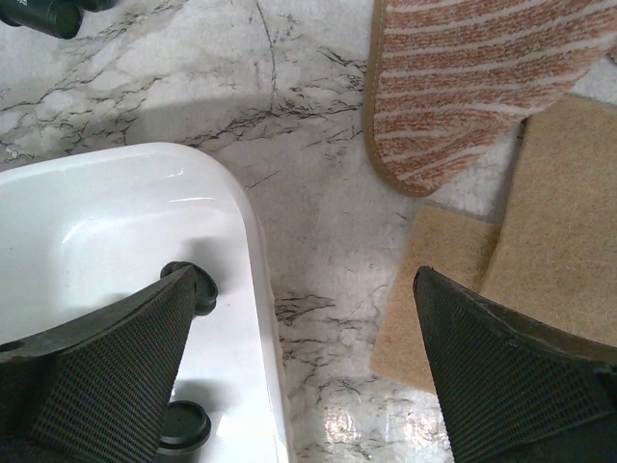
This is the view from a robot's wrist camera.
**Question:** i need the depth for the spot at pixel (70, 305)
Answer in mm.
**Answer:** 241mm.

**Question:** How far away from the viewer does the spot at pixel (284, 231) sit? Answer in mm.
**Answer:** 231mm.

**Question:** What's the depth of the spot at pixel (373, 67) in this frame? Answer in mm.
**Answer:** 224mm.

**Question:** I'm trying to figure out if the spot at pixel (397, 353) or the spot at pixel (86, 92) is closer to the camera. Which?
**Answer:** The spot at pixel (397, 353).

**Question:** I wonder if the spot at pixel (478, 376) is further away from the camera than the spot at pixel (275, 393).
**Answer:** No.

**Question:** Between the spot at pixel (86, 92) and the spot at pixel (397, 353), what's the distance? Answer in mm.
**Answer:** 258mm.

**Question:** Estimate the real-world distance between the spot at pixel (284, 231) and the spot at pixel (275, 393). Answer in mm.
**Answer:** 99mm.

